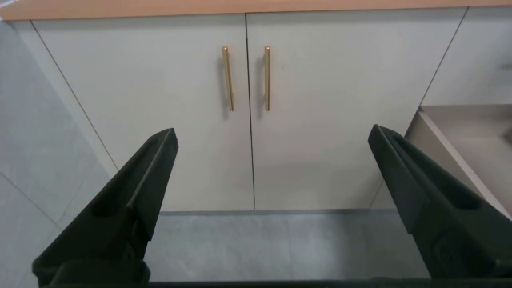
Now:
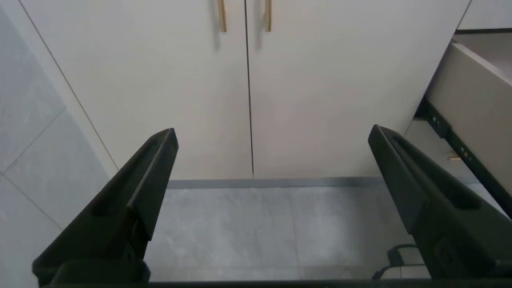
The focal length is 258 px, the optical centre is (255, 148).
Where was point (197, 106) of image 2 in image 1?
[207, 157]
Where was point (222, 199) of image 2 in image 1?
[227, 225]
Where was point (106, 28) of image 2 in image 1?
[134, 104]
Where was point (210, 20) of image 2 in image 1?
[220, 99]
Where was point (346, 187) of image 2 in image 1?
[337, 215]
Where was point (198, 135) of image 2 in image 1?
[207, 178]
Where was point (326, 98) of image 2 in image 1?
[316, 151]
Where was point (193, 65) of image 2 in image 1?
[205, 129]
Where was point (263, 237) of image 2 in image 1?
[263, 261]
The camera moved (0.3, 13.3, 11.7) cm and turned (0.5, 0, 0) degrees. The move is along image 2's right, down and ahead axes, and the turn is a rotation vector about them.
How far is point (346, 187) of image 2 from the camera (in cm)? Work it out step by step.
Same point in image 1: (337, 215)
Lens distortion: small
Without the rotation = (337, 215) rotated by (-0.5, 0, 0) degrees = (337, 217)
Parallax in y = 217 − 187 = 30 px
Pixels from centre = 217 − 148 = 69 px
Depth = (focal length × move down − pixels from centre × move ahead) ÷ parallax = (258 × 13.3 − 69 × 11.7) ÷ 30 = (3431.4 − 807.3) ÷ 30 = 2624.1 ÷ 30 = 87.5 cm
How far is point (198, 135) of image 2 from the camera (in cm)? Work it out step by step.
Same point in image 1: (207, 178)
Lens distortion: small
Without the rotation = (207, 178) rotated by (-0.5, 0, 0) degrees = (207, 180)
Parallax in y = 180 − 135 = 45 px
Pixels from centre = 180 − 148 = 32 px
Depth = (focal length × move down − pixels from centre × move ahead) ÷ parallax = (258 × 13.3 − 32 × 11.7) ÷ 45 = (3431.4 − 374.4) ÷ 45 = 3057 ÷ 45 = 67.9 cm
